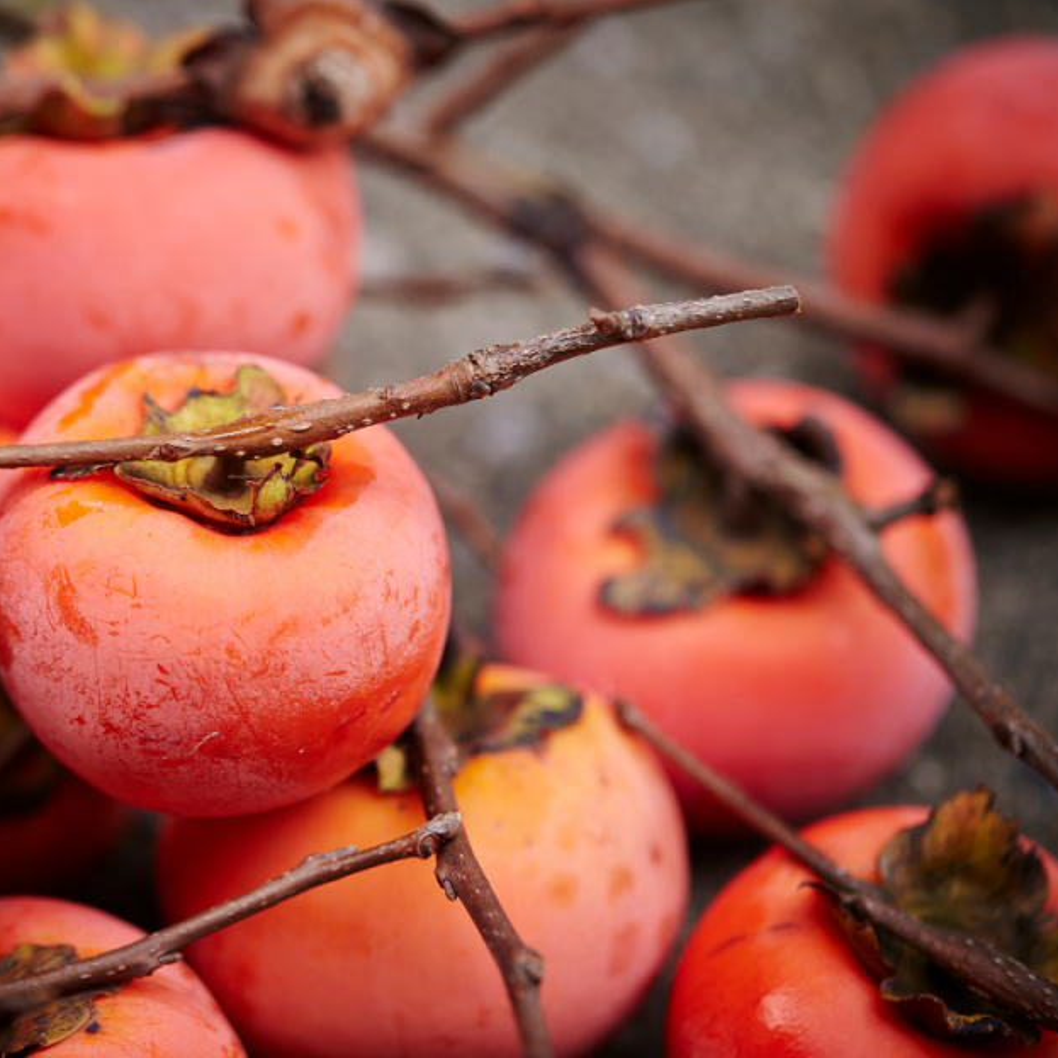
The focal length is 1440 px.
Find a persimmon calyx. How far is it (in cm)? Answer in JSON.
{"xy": [984, 907], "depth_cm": 19.2}
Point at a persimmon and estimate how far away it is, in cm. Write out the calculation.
Location: (739, 649)
Opposite edges: (512, 534), (946, 680)
Span in the image = sqrt((946 - 512)^2 + (680 - 534)^2) = 458 px
Physical span: about 7.7 cm
Depth = focal length * physical span / span in the image = 1440 * 7.7 / 458 = 24.2 cm
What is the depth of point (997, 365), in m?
0.289
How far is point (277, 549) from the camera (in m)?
0.167
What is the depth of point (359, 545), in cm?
16.9
